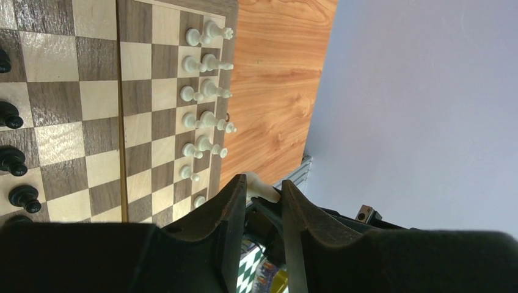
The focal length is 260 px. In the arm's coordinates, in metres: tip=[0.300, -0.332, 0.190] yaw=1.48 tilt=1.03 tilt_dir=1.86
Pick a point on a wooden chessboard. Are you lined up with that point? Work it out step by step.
Wooden chessboard: pixel (94, 82)
Spot straight below the gripper: (113, 117)
Gap right in the picture ≈ -0.007 m
Gap up in the picture ≈ 0.032 m
Picture right, in the arm's axes = (cos(yaw), sin(yaw)) = (cos(1.48), sin(1.48)) = (0.091, 0.996)
Picture up, in the arm's axes = (-sin(yaw), cos(yaw)) = (-0.996, 0.091)
Move = gap right × picture right + gap up × picture up = -0.007 × (0.091, 0.996) + 0.032 × (-0.996, 0.091) = (-0.033, -0.004) m
Target = tip + move = (0.300, -0.332) + (-0.033, -0.004) = (0.267, -0.336) m
Distance to move = √((-0.033)² + (-0.004)²) = 0.033 m
Lined up (within 0.02 m)? 0.033 ≥ 0.02, so no
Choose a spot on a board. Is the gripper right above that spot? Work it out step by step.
Board: pixel (155, 24)
Spot straight below the gripper: (113, 117)
Gap right in the picture ≈ 0.054 m
Gap up in the picture ≈ 0.066 m
Picture right, in the arm's axes = (cos(yaw), sin(yaw)) = (cos(1.48), sin(1.48)) = (0.091, 0.996)
Picture up, in the arm's axes = (-sin(yaw), cos(yaw)) = (-0.996, 0.091)
Move = gap right × picture right + gap up × picture up = 0.054 × (0.091, 0.996) + 0.066 × (-0.996, 0.091) = (-0.061, 0.060) m
Target = tip + move = (0.300, -0.332) + (-0.061, 0.060) = (0.239, -0.272) m
Distance to move = √((-0.061)² + 0.060²) = 0.086 m
Lined up (within 0.02 m)? 0.086 ≥ 0.02, so no
